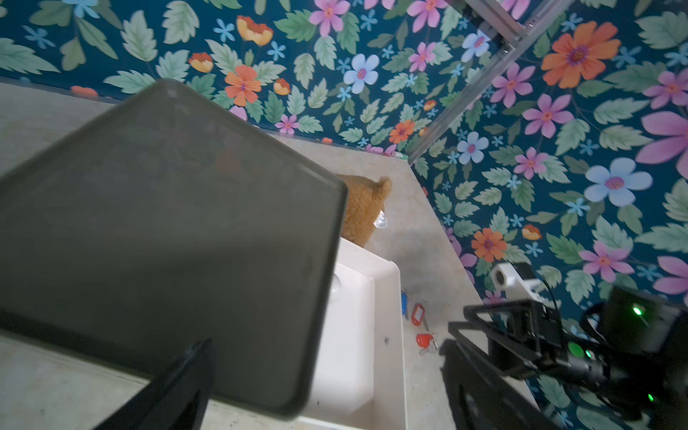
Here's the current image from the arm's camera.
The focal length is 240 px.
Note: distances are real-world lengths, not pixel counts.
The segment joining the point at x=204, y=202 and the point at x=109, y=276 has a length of 69 millimeters.
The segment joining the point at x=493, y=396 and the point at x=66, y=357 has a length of 173 millimeters.
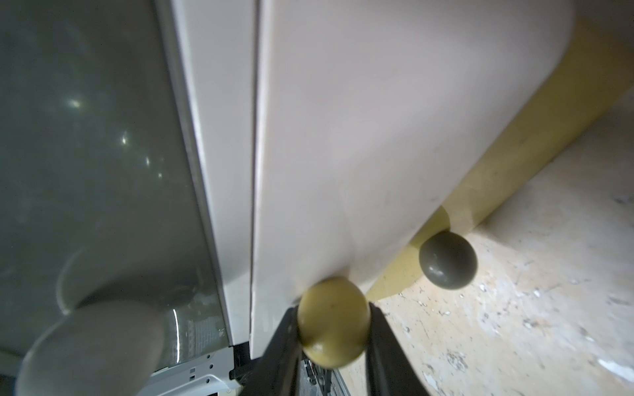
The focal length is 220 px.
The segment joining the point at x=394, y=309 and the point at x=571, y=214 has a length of 162 millimeters.
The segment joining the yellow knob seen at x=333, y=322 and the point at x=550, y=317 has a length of 117 millimeters.
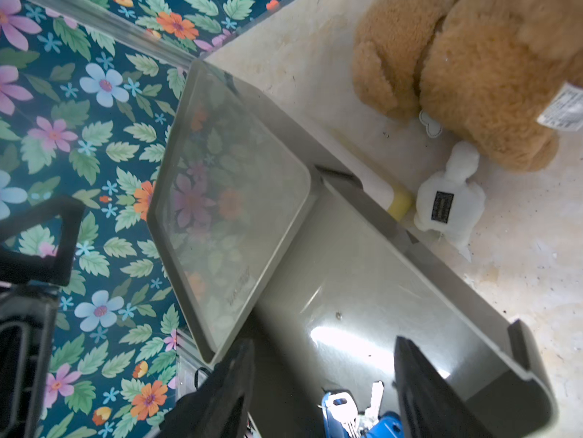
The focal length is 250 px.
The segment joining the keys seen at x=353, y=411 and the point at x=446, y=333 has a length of 111 millimeters.
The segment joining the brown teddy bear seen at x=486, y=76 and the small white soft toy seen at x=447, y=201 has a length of 122 millimeters.
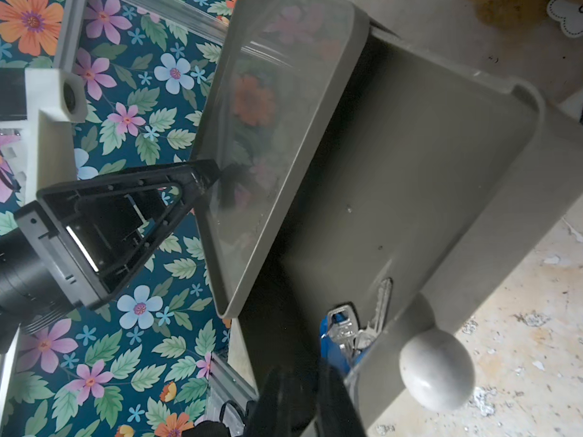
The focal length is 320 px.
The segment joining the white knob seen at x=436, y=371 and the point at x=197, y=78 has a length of 825 millimeters.
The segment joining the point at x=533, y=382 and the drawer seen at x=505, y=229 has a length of 220 millimeters.
